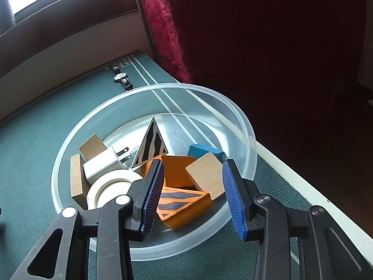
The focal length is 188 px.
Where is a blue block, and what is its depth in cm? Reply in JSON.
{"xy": [201, 151], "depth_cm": 18.6}
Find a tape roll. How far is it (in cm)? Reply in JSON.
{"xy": [108, 187], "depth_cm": 16.2}
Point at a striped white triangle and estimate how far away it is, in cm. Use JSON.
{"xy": [153, 142], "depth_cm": 18.4}
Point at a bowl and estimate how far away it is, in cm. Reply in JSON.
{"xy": [242, 127], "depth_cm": 18.8}
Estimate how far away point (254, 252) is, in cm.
11.9
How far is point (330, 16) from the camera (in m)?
0.472
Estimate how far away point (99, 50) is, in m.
0.477
